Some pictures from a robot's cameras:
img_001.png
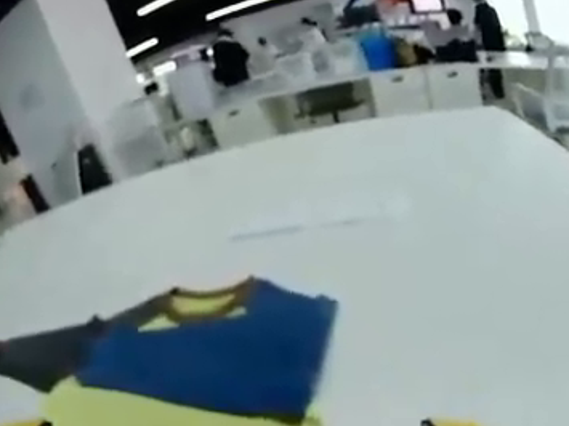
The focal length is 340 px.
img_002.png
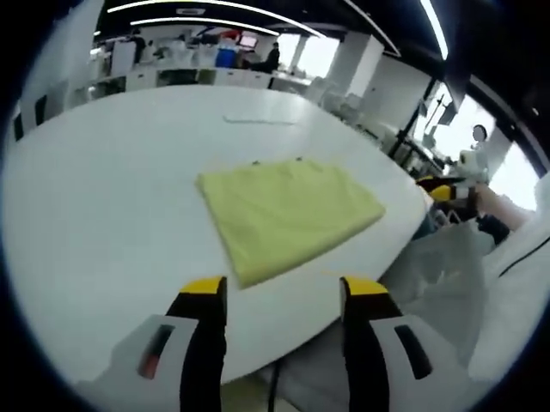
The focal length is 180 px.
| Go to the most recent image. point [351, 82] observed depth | 3371mm |
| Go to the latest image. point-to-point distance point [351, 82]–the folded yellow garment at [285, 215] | 4467mm |
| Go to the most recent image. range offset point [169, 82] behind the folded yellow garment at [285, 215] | 1898mm |
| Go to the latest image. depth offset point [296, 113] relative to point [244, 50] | -2899mm |
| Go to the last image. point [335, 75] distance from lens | 3687mm |
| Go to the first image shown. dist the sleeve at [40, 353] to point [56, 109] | 2847mm |
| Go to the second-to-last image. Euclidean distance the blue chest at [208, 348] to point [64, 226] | 962mm |
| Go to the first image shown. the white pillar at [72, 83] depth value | 2340mm |
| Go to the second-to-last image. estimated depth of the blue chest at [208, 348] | 342mm |
